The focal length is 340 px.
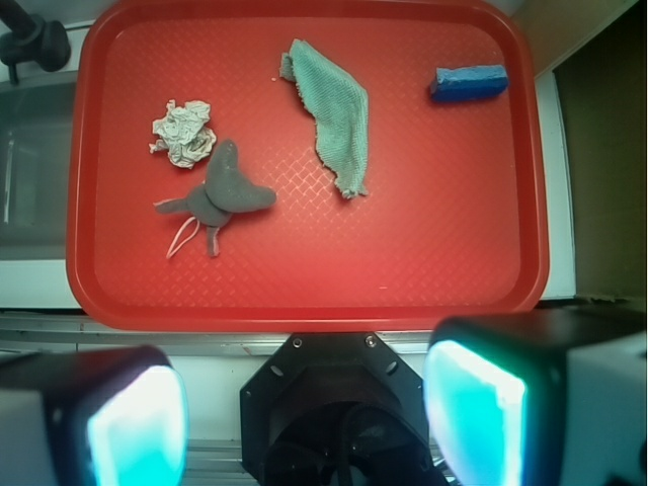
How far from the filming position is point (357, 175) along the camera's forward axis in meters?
0.253

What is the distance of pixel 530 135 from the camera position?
283mm

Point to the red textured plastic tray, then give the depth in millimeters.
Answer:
(425, 243), 286 millimeters

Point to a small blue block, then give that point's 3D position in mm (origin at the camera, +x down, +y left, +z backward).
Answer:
(469,83), at (-138, -136, -272)

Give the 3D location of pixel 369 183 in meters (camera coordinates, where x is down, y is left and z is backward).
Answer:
(-0.055, -0.053, -0.287)

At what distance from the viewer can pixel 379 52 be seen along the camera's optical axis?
0.968 feet

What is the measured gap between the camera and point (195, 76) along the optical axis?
0.290m

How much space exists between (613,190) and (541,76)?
133mm

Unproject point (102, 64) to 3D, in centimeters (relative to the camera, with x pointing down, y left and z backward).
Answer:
(-16.7, 18.6, -28.5)

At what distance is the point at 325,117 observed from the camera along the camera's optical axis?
278 millimetres

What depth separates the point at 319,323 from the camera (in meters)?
0.271

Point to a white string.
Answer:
(176, 244)

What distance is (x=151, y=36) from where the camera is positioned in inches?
11.43

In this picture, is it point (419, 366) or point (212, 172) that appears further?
point (419, 366)

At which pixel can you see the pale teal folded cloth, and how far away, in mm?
(334, 112), 272 mm

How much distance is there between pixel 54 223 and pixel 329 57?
288 millimetres

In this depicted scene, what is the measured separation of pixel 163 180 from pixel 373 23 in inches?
9.31

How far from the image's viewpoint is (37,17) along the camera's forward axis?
260mm

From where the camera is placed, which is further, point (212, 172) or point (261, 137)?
point (261, 137)

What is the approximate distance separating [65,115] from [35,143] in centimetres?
3.8
